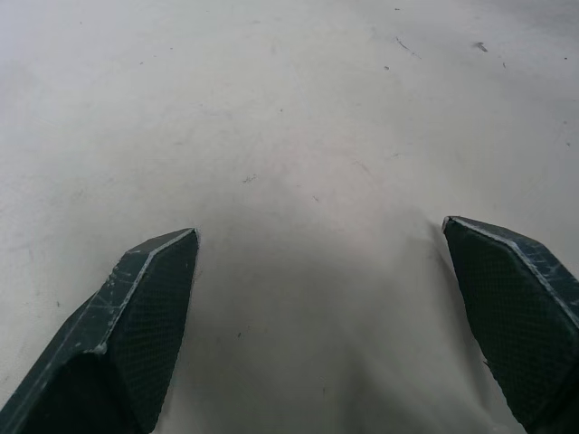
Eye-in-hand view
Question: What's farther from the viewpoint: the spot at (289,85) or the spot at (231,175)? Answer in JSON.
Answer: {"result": "spot at (289,85)"}

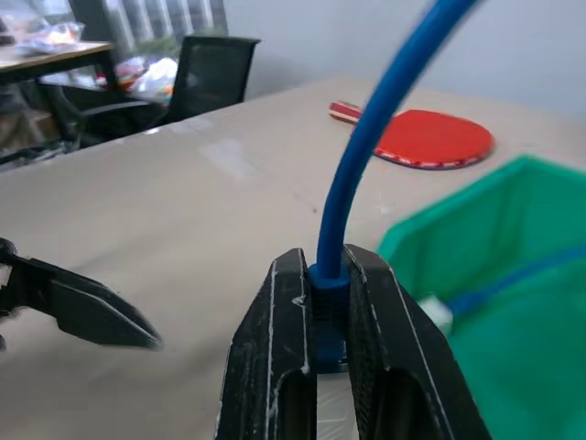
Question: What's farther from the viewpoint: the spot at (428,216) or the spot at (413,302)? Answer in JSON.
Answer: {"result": "spot at (428,216)"}

